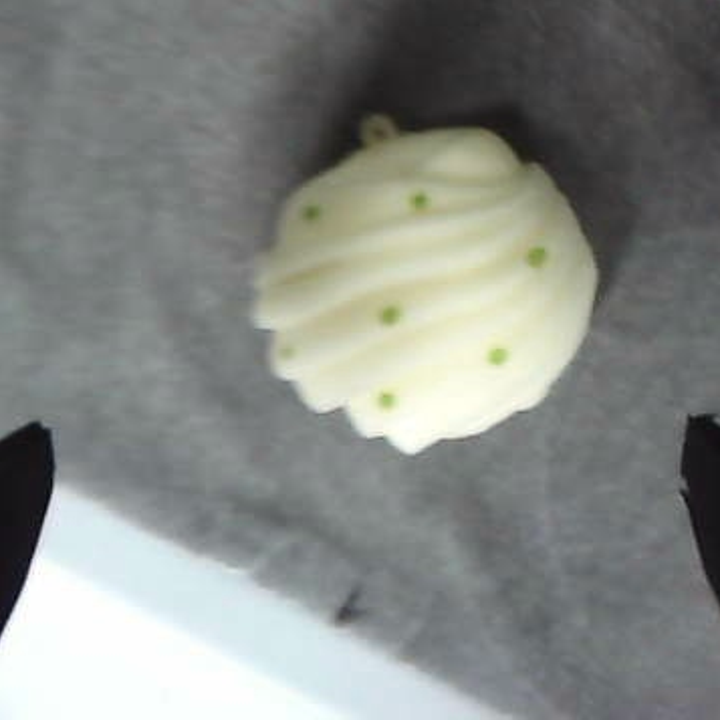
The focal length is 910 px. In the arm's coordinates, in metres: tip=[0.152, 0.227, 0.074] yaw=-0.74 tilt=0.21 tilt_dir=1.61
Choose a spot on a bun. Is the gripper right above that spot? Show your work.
Bun: pixel (422, 285)
Spot straight below the gripper: (395, 382)
Offset right in the picture: about 0.004 m
Offset up in the picture: about 0.017 m
Picture right, in the arm's axes = (cos(yaw), sin(yaw)) = (cos(-0.74), sin(-0.74)) = (0.738, -0.674)
Picture up, in the arm's axes = (-sin(yaw), cos(yaw)) = (0.674, 0.738)
Move = offset right * picture right + offset up * picture up = 0.004 * (0.738, -0.674) + 0.017 * (0.674, 0.738) = (0.014, 0.010) m
Target = tip + move = (0.152, 0.227) + (0.014, 0.010) = (0.166, 0.237) m
Distance to move = sqrt(0.014^2 + 0.010^2) = 0.017 m
Lined up (within 0.02 m)? 0.017 < 0.02, so yes
